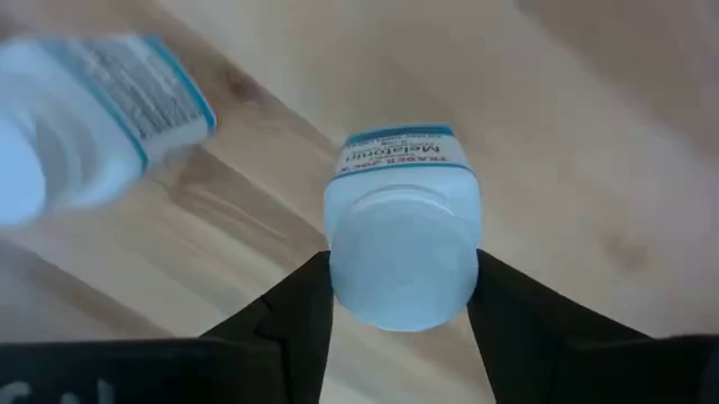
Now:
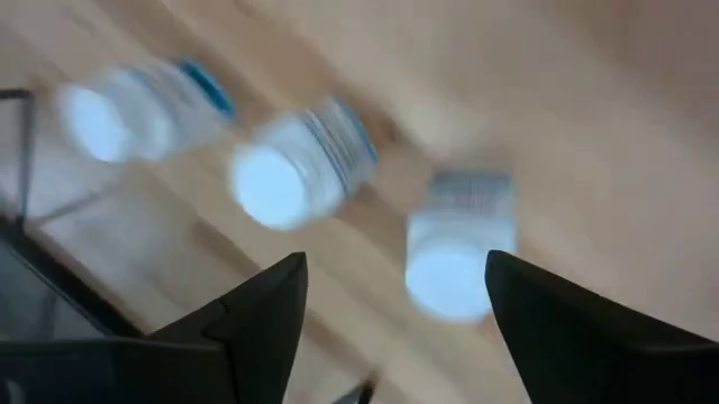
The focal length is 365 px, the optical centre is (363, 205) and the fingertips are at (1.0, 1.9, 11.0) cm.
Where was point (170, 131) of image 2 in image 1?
out of view
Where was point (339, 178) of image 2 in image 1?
[130, 138]
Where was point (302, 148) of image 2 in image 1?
[37, 88]
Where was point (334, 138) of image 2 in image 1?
[116, 76]
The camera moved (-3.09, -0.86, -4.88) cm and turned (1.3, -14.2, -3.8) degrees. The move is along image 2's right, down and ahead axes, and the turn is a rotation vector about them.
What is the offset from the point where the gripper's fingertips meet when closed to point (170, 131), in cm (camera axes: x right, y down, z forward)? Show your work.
Same point in image 1: out of view, so can't triangulate
Depth ≈ 20.4 cm
Right of the camera = (x − centre x) × depth / focal length = (170 − 363) × 20.4 / 365 = -10.8 cm
Down from the camera = (y − centre y) × depth / focal length = (131 − 205) × 20.4 / 365 = -4.1 cm
From the fingertips = (right, down, depth) − fingertips = (-10.8, -4.1, 20.4) − (1.0, 1.9, 11.0) = (-11.8, -6.0, 9.4) cm
Between the fingers? no
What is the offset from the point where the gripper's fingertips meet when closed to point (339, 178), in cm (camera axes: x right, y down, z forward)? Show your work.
Same point in image 1: (130, 138)
Lens distortion: small
Corrected for the turn = (130, 138) rotated by (-1.3, 14.2, 3.8) degrees = (246, 143)
Disparity in x = 246 − 339 = -93 px
Pixels from centre = 246 − 363 = -117 px
Depth = (focal length × move right − pixels from centre × move ahead) / disparity = (365 × (-3.09) − (-117) × (-4.88)) / (-93) = (-1127.85 − 570.96) / (-93) = -1698.81 / (-93) = 18.3 cm
Right of the camera = (x − centre x) × depth / focal length = (339 − 363) × 18.3 / 365 = -1.2 cm
Down from the camera = (y − centre y) × depth / focal length = (178 − 205) × 18.3 / 365 = -1.4 cm
From the fingertips = (right, down, depth) − fingertips = (-1.2, -1.4, 18.3) − (1.0, 1.9, 11.0) = (-2.2, -3.3, 7.3) cm
Between the fingers? no
